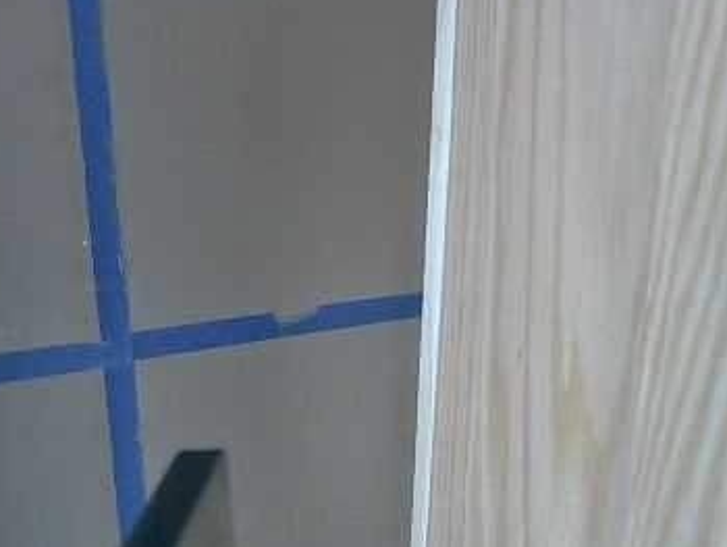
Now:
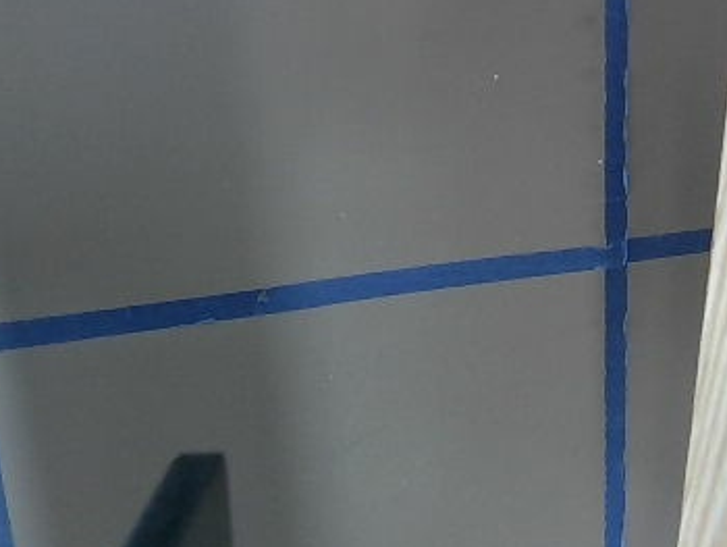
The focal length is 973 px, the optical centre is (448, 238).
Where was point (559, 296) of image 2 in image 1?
[44, 402]
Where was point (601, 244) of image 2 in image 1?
[97, 340]
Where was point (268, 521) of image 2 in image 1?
out of view
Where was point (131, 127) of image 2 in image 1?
out of view
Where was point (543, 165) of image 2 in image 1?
[6, 247]
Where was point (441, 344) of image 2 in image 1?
out of view
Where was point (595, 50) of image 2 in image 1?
[65, 112]
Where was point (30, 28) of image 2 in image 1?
out of view
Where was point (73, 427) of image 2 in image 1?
out of view
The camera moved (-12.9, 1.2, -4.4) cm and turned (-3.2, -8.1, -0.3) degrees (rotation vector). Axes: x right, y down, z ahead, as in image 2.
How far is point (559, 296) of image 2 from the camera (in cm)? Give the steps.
Match in image 1: (44, 402)
Lens distortion: small
Corrected for the turn = (44, 402) rotated by (3.2, 8.1, 0.3) degrees = (199, 339)
Disparity in x = 199 - 559 = -360 px
Pixels from centre = 199 - 448 = -249 px
Depth = (focal length * move right - pixels from centre * move ahead) / disparity = (973 * (-12.9) - (-249) * (-4.4)) / (-360) = (-12551.7 - 1095.6) / (-360) = -13647.3 / (-360) = 37.9 cm
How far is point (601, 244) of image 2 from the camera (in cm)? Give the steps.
Match in image 1: (97, 340)
Lens distortion: small
Corrected for the turn = (97, 340) rotated by (3.2, 8.1, 0.3) degrees = (247, 281)
Disparity in x = 247 - 601 = -354 px
Pixels from centre = 247 - 448 = -201 px
Depth = (focal length * move right - pixels from centre * move ahead) / disparity = (973 * (-12.9) - (-201) * (-4.4)) / (-354) = (-12551.7 - 884.4) / (-354) = -13436.1 / (-354) = 38.0 cm
